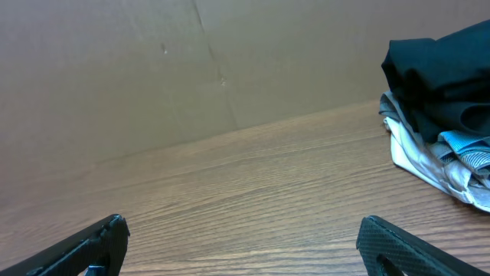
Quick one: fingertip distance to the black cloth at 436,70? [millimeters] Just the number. 268
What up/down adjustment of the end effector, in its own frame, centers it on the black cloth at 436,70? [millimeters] 30 up
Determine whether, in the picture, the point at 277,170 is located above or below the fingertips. above
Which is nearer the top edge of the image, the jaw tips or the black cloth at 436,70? the black cloth at 436,70
